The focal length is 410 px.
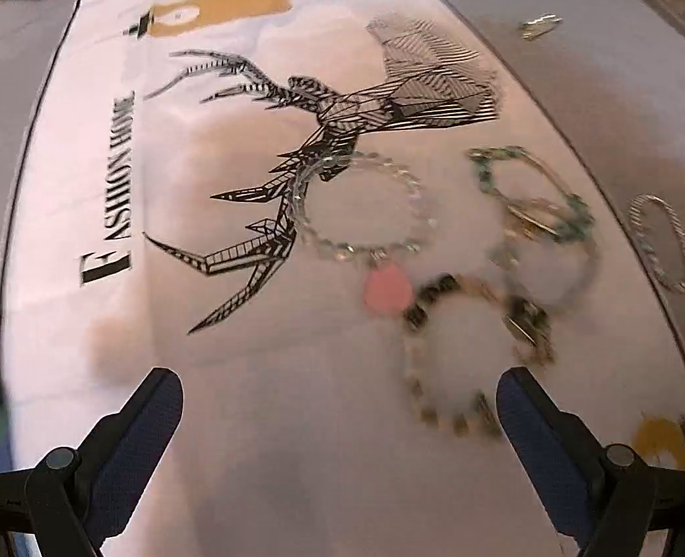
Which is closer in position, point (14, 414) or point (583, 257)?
point (14, 414)

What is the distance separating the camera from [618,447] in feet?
0.22

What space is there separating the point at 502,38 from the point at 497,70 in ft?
0.16

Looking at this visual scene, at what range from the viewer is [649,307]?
16.1 cm

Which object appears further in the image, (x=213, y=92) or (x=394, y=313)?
(x=213, y=92)

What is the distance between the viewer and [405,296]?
16.0cm

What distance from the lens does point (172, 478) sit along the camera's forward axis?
0.13m

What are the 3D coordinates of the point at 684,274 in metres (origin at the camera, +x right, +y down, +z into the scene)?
(0.194, 0.001, 0.170)

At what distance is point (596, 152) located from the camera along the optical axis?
0.664 feet

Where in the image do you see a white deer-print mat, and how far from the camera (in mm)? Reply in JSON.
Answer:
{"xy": [222, 402], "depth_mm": 139}

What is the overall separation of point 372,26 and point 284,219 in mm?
169

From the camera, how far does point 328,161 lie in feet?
0.61

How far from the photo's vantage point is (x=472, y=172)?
188mm

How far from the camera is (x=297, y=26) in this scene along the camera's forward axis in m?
0.24

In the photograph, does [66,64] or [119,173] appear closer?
[119,173]

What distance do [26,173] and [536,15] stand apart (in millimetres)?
407

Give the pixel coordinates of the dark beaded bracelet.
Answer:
(464, 356)

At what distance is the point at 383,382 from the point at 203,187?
0.12m

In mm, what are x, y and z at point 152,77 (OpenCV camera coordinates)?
(-119, -125, 212)
